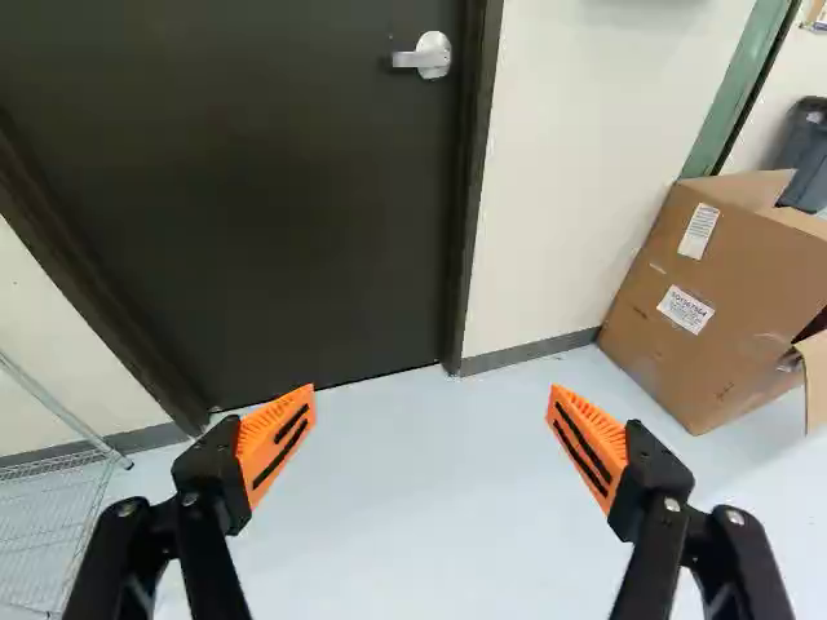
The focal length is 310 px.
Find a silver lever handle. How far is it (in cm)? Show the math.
Position in the image: (429, 58)
Edges: (392, 55), (450, 55)
Size in the image = 450 − 392 = 58 px
True size ≈ 11.4 cm
Distance from the camera = focal length × true size / size in the image = 310 × 11.4 / 58 = 60.9 cm
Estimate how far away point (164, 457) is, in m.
0.95
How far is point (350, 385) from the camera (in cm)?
116.5
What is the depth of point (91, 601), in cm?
7.4
